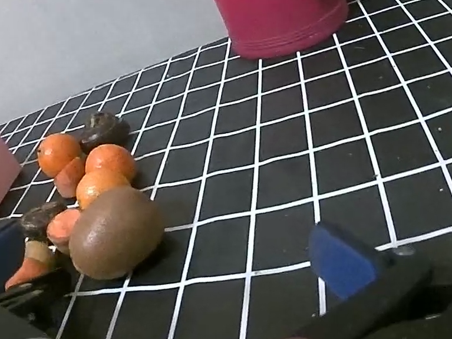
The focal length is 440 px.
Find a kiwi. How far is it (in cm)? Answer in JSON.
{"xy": [118, 231], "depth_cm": 24.0}
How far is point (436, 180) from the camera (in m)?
0.201
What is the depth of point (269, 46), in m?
0.406
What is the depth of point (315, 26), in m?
0.389
